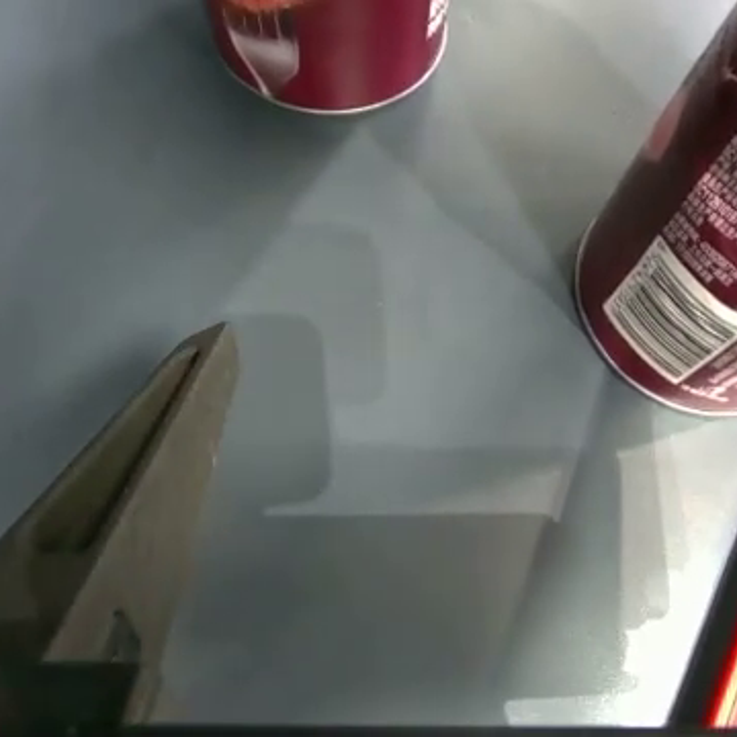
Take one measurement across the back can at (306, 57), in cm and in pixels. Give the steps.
True span ≈ 5.5 cm
Endpoints: (222, 57), (441, 57)
Span in pixels = 441 − 222 = 219 px
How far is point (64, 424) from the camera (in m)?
0.141
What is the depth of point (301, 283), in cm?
15.6
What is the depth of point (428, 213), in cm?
16.5
